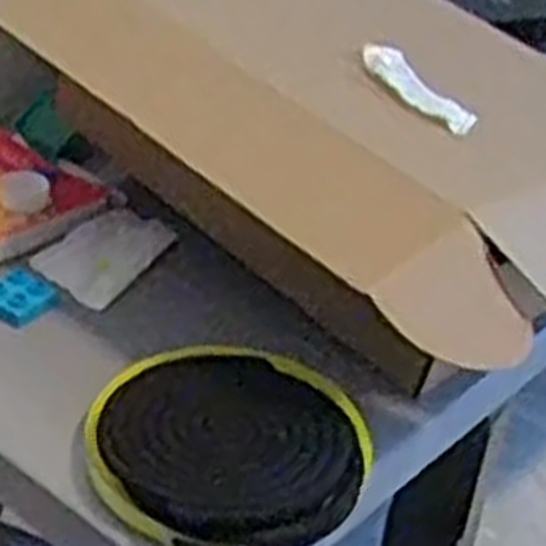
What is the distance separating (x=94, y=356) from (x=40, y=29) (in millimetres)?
176

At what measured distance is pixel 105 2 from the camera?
2.158ft

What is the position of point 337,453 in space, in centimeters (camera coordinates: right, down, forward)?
(3.1, 8.7, 59.4)

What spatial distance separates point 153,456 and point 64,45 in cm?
22.9

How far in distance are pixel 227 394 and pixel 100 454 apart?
7.0cm

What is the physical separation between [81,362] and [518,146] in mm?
373

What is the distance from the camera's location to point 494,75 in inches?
32.92

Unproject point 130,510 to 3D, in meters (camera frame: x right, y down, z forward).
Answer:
(-0.065, 0.109, 0.572)

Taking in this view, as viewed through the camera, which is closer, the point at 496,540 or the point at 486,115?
the point at 486,115

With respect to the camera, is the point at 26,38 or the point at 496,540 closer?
the point at 26,38

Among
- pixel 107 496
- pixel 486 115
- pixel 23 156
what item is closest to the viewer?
pixel 107 496

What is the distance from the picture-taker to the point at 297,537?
0.551 meters

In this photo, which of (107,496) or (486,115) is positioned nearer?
(107,496)

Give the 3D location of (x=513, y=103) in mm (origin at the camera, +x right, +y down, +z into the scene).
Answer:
(164, -115, 844)

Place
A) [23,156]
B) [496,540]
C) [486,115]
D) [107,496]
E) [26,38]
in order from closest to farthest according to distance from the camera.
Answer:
[107,496], [26,38], [23,156], [486,115], [496,540]

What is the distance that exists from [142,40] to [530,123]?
31.8 cm

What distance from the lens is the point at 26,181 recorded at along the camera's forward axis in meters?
0.771

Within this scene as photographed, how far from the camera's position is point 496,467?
1.048 m

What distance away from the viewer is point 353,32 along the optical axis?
880 millimetres

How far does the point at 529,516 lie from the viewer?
1005mm

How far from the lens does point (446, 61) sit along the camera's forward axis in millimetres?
860

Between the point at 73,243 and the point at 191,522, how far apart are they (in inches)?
10.07

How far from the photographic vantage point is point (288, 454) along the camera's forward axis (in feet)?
1.928
